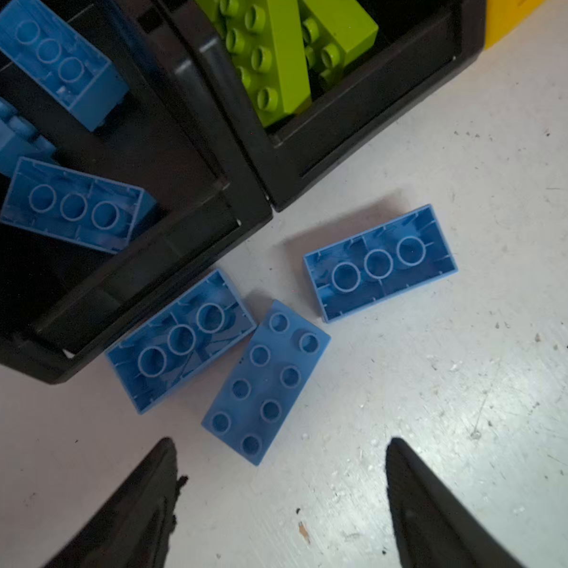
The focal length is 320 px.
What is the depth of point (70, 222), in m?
0.153
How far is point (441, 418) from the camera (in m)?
0.159
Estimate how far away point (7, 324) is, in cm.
12.7
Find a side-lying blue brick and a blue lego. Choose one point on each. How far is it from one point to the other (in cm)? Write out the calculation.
Side-lying blue brick: at (200, 325), depth ≈ 14.7 cm
Blue lego: at (264, 384), depth ≈ 14.4 cm
Difference in the image plane ≈ 3.8 cm
Depth difference = 14.7 − 14.4 = 0.3 cm
Distance = √(difference in the image plane² + depth difference²) = √(3.8² + 0.3²) = 3.8 cm
